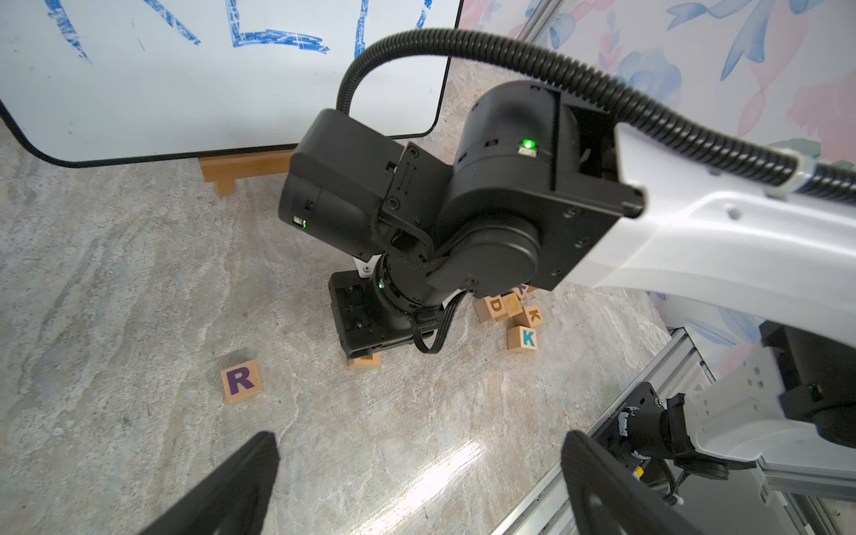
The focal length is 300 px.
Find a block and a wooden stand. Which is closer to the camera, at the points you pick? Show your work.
Block: pixel (242, 377), depth ≈ 27.8 cm
Wooden stand: pixel (257, 164), depth ≈ 32.6 cm
Depths: 27.8 < 32.6
Closer: block
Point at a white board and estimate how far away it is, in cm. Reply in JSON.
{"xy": [132, 80], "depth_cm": 24.8}
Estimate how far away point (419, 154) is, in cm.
17.0
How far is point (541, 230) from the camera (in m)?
0.12
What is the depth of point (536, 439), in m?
0.42
